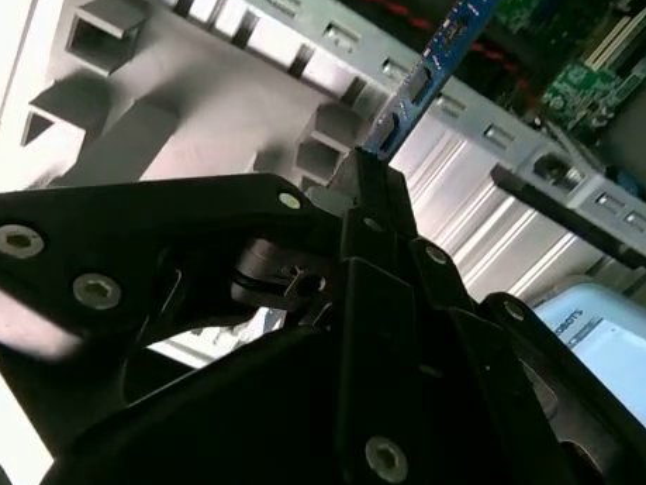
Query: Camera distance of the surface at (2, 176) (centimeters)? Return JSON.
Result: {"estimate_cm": 41.6}
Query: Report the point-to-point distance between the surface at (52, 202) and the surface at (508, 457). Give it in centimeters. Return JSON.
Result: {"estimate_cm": 7.5}
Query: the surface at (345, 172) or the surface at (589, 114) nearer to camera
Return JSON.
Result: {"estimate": "surface at (345, 172)"}
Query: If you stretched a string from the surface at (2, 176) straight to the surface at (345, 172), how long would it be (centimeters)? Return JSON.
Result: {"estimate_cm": 35.9}
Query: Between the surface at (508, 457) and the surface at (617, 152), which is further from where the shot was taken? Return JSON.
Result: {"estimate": "surface at (617, 152)"}
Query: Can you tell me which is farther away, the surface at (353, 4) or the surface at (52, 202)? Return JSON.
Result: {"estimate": "surface at (353, 4)"}
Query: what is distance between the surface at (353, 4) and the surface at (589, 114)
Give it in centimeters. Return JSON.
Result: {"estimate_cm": 22.9}
